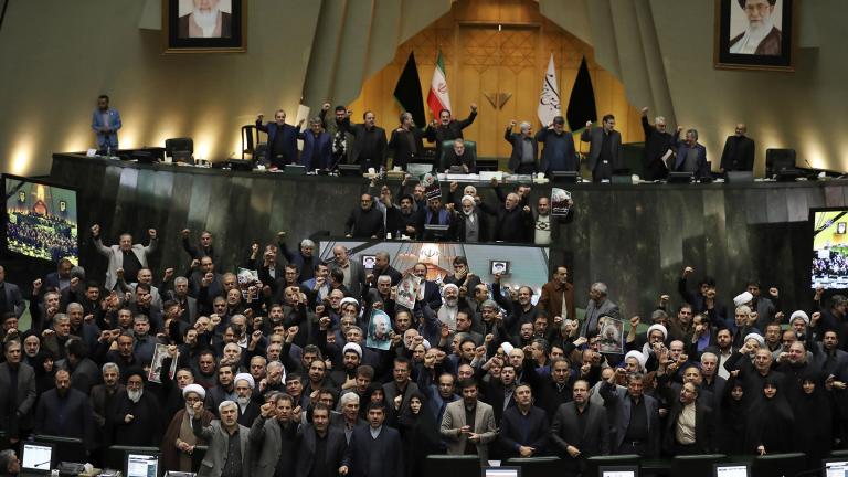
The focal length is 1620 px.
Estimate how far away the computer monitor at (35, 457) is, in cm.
1271.9
